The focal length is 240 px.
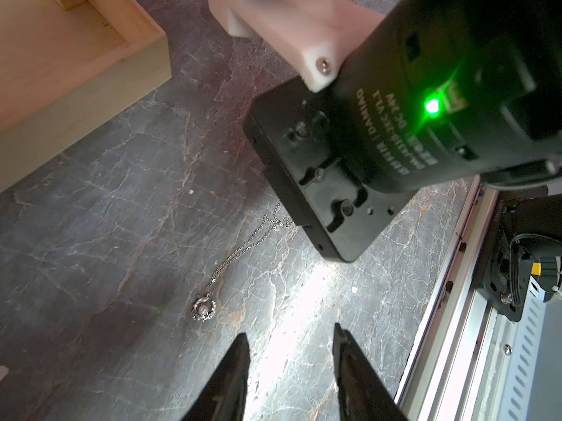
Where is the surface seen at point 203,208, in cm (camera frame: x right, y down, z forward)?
(-5.4, -0.1, 17.0)

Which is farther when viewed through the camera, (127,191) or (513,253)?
(513,253)

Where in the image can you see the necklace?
[236,255]

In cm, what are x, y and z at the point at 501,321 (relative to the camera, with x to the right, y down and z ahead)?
(24.0, 11.3, 24.5)

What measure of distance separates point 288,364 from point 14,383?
14.8 centimetres

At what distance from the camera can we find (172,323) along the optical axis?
0.153 meters

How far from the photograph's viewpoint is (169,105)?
17.4 cm

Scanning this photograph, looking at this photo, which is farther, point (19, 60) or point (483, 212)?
point (483, 212)

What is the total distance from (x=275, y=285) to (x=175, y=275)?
6.8 centimetres

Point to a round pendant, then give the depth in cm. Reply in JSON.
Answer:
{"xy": [205, 309], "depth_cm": 16.0}

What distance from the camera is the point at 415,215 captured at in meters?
0.237

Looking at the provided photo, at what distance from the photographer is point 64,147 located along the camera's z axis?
148 millimetres

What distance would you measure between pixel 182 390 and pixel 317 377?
0.093 metres

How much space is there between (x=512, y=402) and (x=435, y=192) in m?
0.216

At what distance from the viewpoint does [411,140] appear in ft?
0.217

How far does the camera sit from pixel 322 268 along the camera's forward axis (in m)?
0.193

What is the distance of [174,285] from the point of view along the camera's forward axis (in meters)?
0.157

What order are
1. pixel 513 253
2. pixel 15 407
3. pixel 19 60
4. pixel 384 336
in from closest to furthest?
pixel 15 407
pixel 19 60
pixel 384 336
pixel 513 253

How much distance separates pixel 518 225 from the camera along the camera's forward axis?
0.814ft
